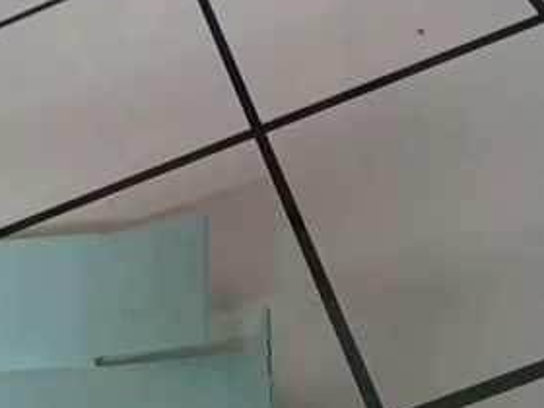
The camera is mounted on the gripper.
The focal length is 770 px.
The distance from the camera to the spot at pixel (362, 76) comes out to twenty-six centimetres.
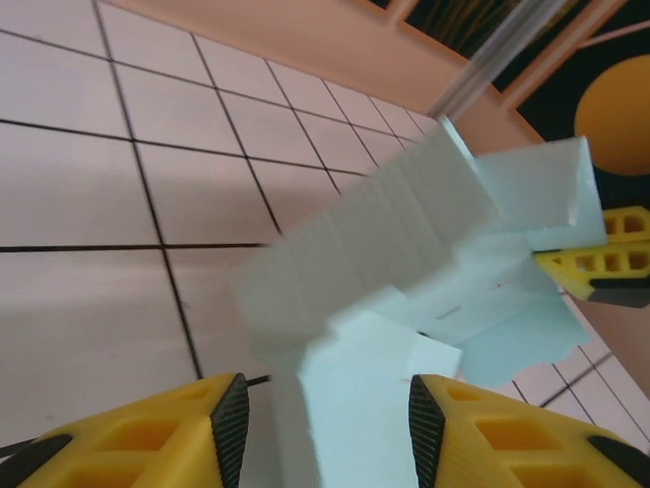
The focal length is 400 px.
The distance from the camera to the spot at pixel (361, 268) comes out to fifteen centimetres.
